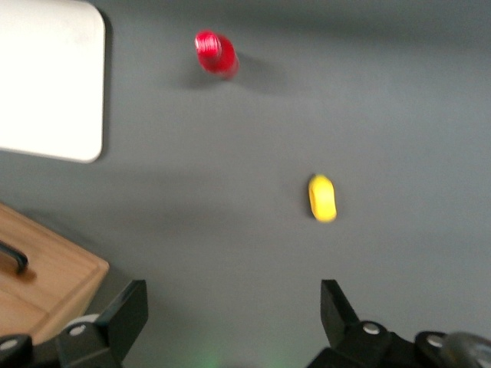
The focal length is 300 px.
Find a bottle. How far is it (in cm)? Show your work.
Position in the image: (217, 57)
Endpoints: (208, 72), (223, 36)
Apparent size = sqrt((223 - 208)**2 + (72 - 36)**2) = 39 px
True size ~ 4.7 cm
Distance = focal length * true size / apparent size = 300 * 4.7 / 39 = 36.2 cm
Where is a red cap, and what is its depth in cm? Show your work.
Position in the image: (207, 42)
Endpoints: (208, 31), (208, 57)
Apparent size = 57 - 31 = 26 px
True size ~ 2.7 cm
Distance = focal length * true size / apparent size = 300 * 2.7 / 26 = 31.2 cm
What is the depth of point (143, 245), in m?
0.59
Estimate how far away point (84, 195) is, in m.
0.56
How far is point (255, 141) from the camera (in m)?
0.54
